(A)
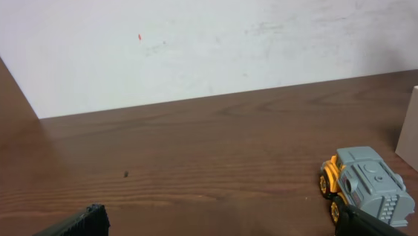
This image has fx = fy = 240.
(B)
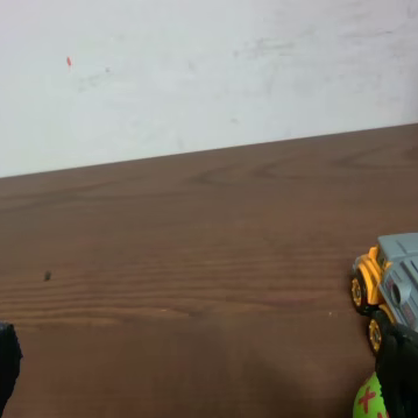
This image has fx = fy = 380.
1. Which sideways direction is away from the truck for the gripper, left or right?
Left.
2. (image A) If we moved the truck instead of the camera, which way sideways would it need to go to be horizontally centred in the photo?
Left.
